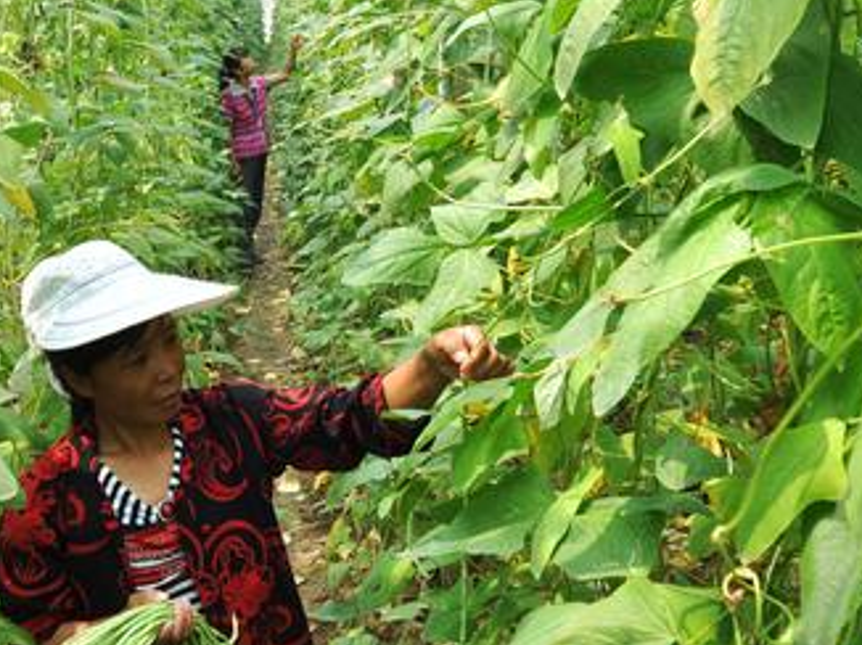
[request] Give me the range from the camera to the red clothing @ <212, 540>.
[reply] 2.02 m.
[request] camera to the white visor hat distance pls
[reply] 1.91 m.
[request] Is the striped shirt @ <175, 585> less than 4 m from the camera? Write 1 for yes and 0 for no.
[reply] 1
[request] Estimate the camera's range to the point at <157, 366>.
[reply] 1.94 m.
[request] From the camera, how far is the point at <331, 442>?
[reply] 2.06 m.
